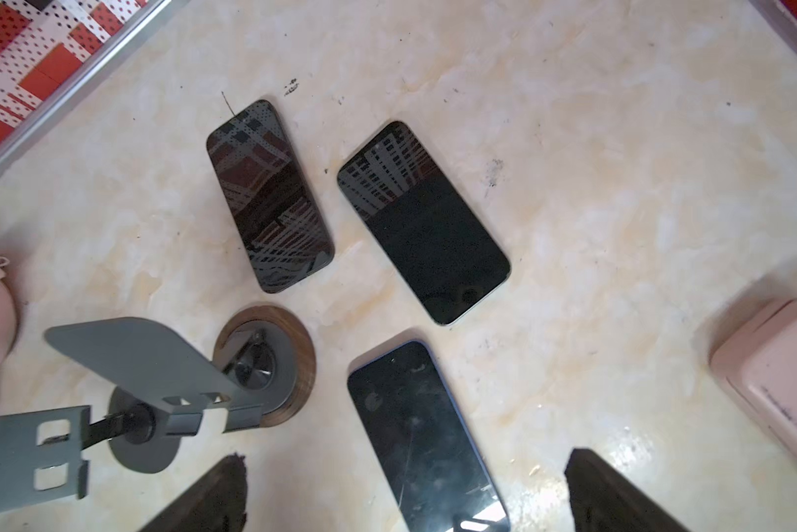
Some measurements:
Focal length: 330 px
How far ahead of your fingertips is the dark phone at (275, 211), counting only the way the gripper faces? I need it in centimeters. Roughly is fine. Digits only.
22

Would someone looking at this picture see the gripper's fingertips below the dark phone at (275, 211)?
yes

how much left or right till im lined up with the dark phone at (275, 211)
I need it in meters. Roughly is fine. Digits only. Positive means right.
-0.11

